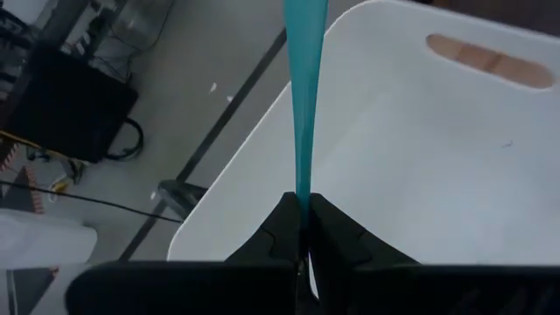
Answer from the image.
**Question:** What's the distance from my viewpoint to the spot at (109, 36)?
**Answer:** Looking through the camera, the spot at (109, 36) is about 2.15 m away.

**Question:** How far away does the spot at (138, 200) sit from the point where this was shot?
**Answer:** The distance from the camera to the spot at (138, 200) is 1.67 m.

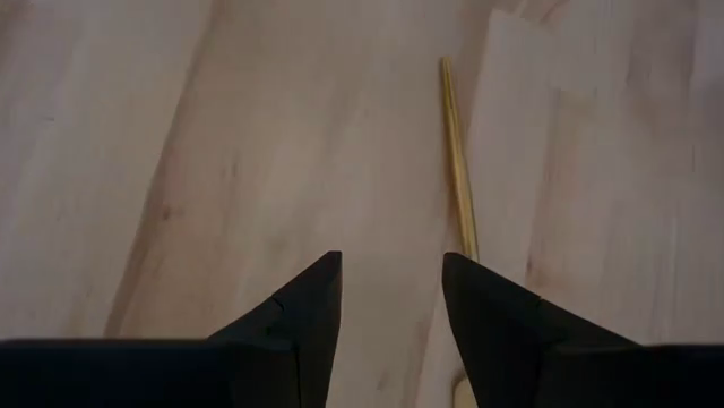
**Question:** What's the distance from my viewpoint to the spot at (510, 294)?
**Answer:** Looking through the camera, the spot at (510, 294) is about 0.08 m away.

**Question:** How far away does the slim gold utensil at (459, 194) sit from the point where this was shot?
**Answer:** The distance from the camera to the slim gold utensil at (459, 194) is 0.19 m.

